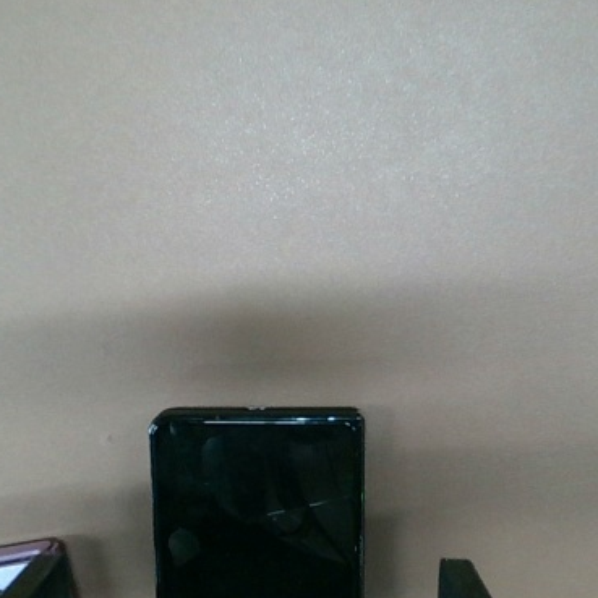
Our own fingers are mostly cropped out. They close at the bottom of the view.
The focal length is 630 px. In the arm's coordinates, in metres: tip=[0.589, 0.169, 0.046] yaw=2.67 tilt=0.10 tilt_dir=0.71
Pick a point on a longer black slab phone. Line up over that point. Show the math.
Longer black slab phone: at (255, 485)
Where the gripper would land: (268, 501)
Error right in the picture ≈ -0.004 m
Error up in the picture ≈ 0.006 m
Picture right, in the arm's axes = (cos(yaw), sin(yaw)) = (cos(2.67), sin(2.67)) = (-0.891, 0.454)
Picture up, in the arm's axes = (-sin(yaw), cos(yaw)) = (-0.454, -0.891)
Move = error right × picture right + error up × picture up = -0.004 × (-0.891, 0.454) + 0.006 × (-0.454, -0.891) = (0.001, -0.007) m
Goal = tip + move = (0.589, 0.169) + (0.001, -0.007) = (0.590, 0.162) m
Distance to move = √(0.001² + (-0.007)²) = 0.007 m
Already lined up (within 0.02 m)? 0.007 < 0.02, so yes
